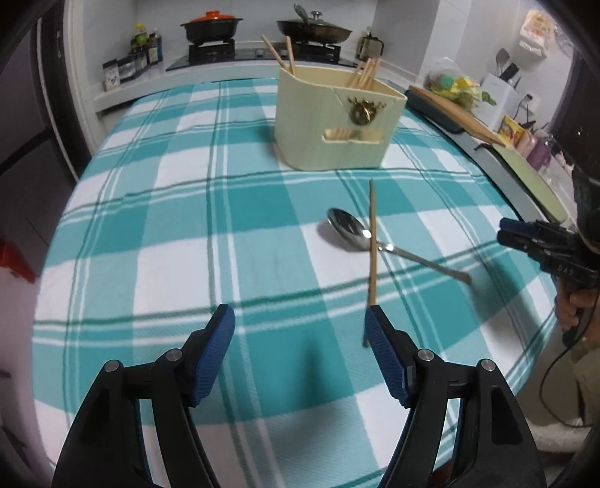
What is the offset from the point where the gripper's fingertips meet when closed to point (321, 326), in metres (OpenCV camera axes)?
(0.020, 0.030, 0.055)

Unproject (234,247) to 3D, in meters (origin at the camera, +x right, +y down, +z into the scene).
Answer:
(-0.062, -0.001, 0.220)

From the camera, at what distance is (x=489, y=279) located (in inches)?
9.30

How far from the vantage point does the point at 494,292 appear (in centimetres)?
22.5

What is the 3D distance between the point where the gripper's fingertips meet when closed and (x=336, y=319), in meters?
0.073

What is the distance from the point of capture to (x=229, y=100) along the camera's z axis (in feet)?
1.457

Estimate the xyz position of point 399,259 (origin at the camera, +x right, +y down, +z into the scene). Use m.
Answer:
(0.110, 0.012, 0.236)

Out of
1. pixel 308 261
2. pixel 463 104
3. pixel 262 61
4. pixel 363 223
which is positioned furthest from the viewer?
pixel 463 104

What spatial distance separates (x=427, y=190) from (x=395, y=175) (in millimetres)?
59

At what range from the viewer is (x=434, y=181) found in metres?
0.344

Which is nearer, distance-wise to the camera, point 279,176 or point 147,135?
point 279,176

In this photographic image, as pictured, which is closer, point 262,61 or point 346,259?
point 346,259

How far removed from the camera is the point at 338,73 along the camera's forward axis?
292 mm

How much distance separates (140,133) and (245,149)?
25.5 cm

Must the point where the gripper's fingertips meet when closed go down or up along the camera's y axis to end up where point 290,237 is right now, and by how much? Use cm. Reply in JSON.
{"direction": "up", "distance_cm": 4.6}

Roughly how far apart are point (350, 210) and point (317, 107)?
0.420ft

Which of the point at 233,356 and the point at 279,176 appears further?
the point at 279,176

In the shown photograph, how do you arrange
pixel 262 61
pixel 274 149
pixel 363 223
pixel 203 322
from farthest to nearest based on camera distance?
pixel 262 61, pixel 274 149, pixel 363 223, pixel 203 322

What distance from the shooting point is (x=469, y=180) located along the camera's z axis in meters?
0.381

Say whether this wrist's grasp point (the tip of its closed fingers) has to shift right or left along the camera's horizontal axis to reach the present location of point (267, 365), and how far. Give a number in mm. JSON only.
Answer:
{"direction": "left", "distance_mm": 24}

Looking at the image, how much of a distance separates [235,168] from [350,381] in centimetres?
28.1

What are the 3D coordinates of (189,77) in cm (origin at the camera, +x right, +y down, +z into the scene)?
(-32.2, -50.3, 48.8)

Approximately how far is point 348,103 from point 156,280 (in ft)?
0.915

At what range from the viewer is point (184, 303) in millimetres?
180

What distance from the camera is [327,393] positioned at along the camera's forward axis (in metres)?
0.152

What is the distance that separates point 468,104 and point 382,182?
0.850 metres

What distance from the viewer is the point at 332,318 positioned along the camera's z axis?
7.52 inches
